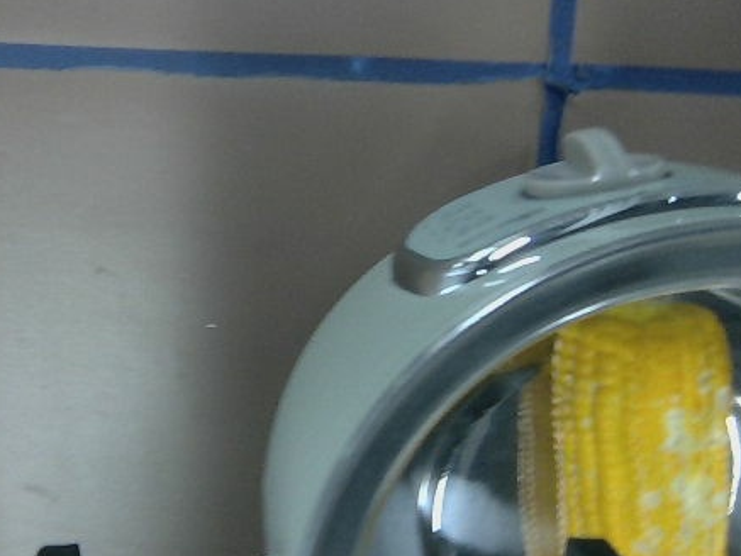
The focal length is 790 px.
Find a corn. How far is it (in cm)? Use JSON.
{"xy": [626, 409], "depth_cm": 23.6}
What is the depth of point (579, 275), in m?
0.192
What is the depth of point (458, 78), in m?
0.312
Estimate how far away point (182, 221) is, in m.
0.324
